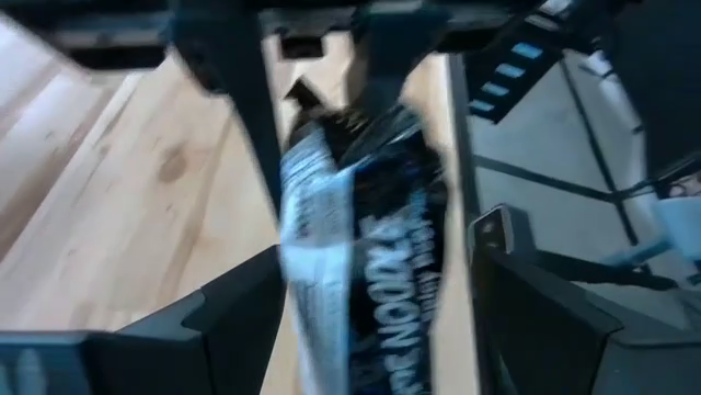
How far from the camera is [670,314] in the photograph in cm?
51.7

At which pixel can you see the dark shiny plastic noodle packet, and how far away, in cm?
(367,258), 7.5 cm

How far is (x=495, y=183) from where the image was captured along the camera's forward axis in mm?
1649

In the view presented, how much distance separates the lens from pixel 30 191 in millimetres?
231

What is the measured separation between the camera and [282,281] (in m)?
0.095

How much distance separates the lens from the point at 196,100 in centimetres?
30.8

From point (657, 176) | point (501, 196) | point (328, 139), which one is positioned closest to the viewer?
point (328, 139)

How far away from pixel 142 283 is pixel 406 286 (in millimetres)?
208

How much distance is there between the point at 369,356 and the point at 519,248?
216 millimetres

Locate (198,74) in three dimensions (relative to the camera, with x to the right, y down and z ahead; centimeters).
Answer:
(-5.6, -4.6, 12.8)

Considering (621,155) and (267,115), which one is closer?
(267,115)

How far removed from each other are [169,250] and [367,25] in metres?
0.200

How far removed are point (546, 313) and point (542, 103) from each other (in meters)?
2.421

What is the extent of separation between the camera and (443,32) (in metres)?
0.124

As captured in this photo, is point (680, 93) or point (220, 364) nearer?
point (220, 364)

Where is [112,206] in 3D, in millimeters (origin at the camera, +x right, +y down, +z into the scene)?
(-165, 4, 241)

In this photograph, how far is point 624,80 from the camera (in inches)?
98.75

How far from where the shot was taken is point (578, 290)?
0.076 metres
